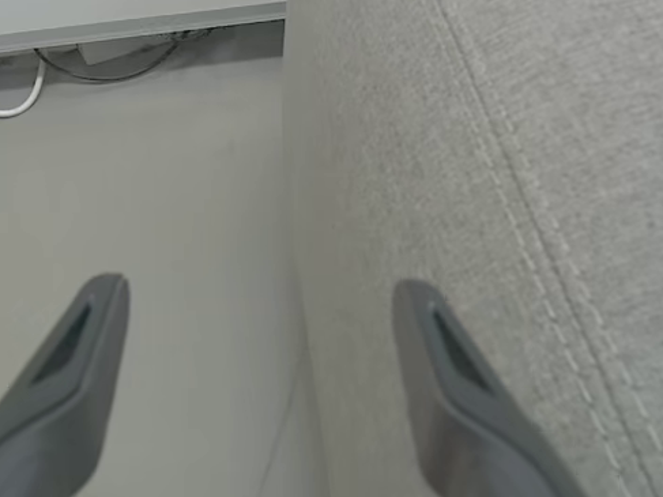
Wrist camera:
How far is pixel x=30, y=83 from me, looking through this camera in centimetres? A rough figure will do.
73 centimetres, roughly.

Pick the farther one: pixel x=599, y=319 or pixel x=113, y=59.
Farther: pixel x=113, y=59

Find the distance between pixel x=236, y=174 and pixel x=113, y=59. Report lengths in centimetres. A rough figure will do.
Estimated: 25 centimetres.

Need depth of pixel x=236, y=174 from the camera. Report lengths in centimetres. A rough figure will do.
Its depth is about 65 centimetres.

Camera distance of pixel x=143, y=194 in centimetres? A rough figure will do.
63 centimetres or so.

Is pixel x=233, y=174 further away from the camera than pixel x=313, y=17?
Yep.

